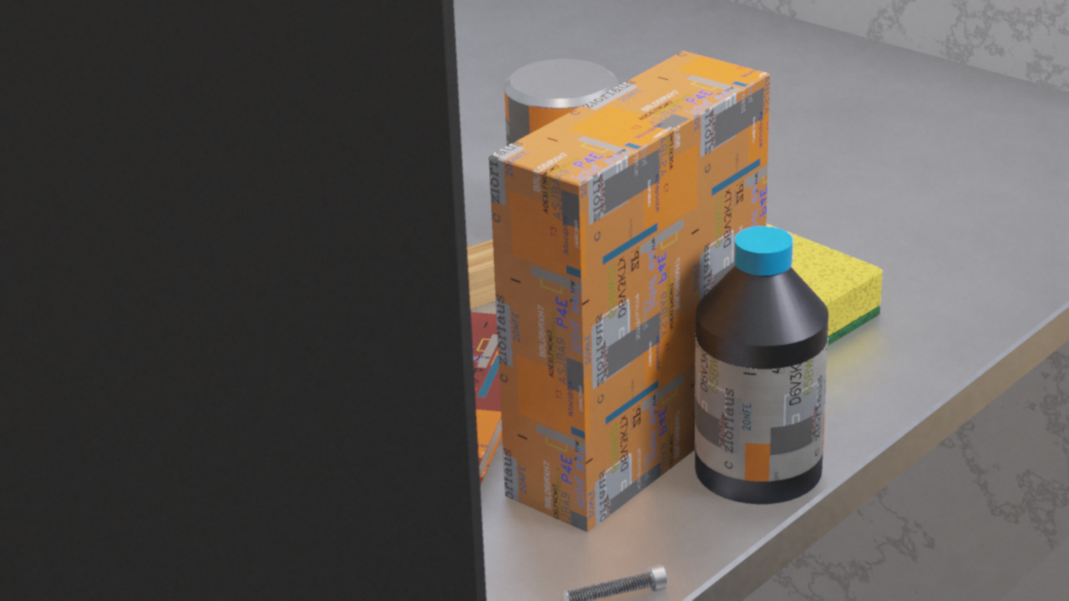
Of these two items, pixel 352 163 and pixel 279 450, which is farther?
pixel 279 450

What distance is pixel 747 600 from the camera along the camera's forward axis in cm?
202.8

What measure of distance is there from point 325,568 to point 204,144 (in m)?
0.165

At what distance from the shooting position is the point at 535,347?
1.049 metres

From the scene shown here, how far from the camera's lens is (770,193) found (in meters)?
1.425

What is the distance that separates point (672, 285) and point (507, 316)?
0.091 metres

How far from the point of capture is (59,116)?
68.8 centimetres

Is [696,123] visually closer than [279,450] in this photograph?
No

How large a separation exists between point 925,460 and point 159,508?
1149 mm

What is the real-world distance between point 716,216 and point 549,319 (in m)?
0.118

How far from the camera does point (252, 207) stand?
674mm

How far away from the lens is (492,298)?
130.0cm

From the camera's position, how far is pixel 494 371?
1202 millimetres

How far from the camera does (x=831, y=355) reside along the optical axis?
48.53 inches

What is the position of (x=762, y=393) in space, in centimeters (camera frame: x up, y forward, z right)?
(-4.8, 106.6, 11.8)

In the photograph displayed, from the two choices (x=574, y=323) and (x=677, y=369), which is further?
(x=677, y=369)

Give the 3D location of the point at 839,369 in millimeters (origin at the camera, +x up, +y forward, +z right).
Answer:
(-41, 1218, 180)

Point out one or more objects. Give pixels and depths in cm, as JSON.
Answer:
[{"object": "box", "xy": [617, 276], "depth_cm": 103.3}, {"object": "bolt", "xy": [621, 585], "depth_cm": 102.9}]
